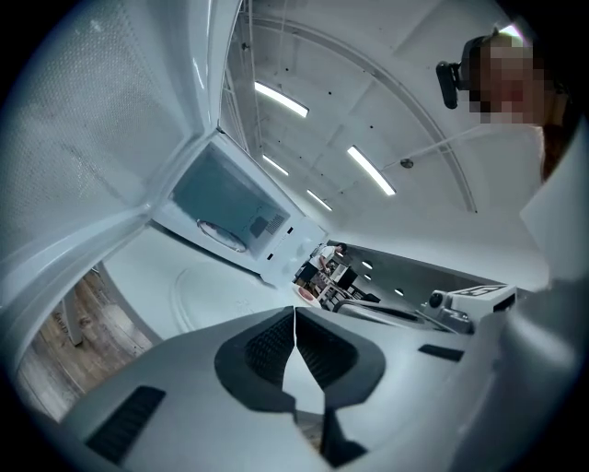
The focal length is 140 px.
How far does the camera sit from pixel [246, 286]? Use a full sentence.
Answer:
Judging by eye, pixel [246, 286] is 34.2 cm from the camera.
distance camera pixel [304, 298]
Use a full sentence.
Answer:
Pixel [304, 298] lies at roughly 55.7 cm from the camera.
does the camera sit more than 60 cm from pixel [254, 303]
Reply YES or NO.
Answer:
NO.
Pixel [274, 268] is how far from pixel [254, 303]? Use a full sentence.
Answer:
The distance of pixel [254, 303] from pixel [274, 268] is about 14.2 cm.
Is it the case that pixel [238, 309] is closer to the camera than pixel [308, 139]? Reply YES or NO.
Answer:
YES.
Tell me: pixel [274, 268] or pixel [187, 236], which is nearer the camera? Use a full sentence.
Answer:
Between pixel [274, 268] and pixel [187, 236], the one closer to the camera is pixel [187, 236].
